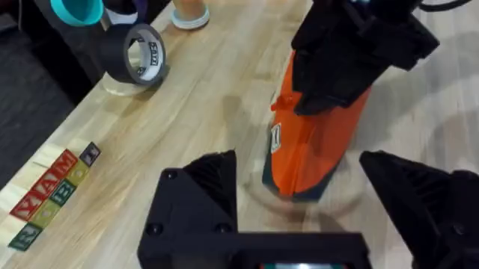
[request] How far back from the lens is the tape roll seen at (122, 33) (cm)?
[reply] 39.5 centimeters or so.
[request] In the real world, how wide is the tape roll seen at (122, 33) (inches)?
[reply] I'd estimate 4.1 inches.
